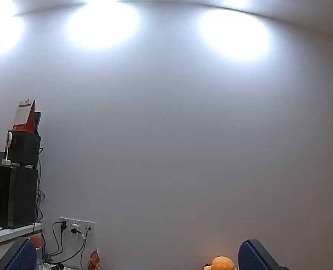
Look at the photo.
From the viewpoint of this photo, point (x=257, y=4) is 1.74 m away.
In camera coordinates, point (x=234, y=138) has a depth of 1.58 m.
Seen from the camera, point (x=200, y=254) lies at a depth of 1.40 m.
